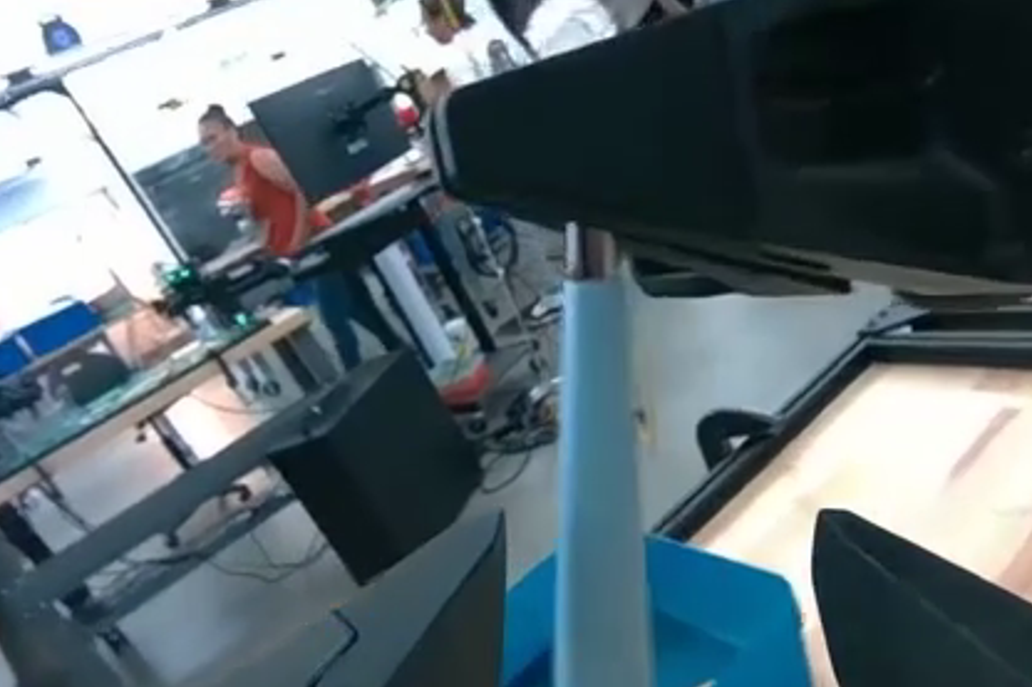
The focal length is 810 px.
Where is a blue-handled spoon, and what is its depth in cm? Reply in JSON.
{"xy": [601, 544], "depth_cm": 11.2}
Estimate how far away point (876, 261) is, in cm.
10.2
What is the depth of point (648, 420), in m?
2.886
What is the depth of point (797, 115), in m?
0.101
